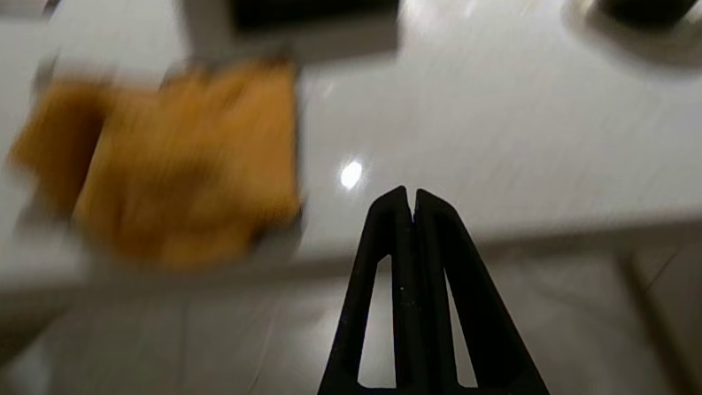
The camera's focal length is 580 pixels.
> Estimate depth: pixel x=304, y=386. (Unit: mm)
1060 millimeters.
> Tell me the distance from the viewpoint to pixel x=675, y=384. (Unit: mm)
Maybe 991 millimeters.
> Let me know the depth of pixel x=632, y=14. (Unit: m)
Around 0.432 meters.
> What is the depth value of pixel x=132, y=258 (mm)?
Estimated at 265 millimeters.
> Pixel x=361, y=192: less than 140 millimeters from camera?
No.
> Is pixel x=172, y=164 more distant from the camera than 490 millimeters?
No.
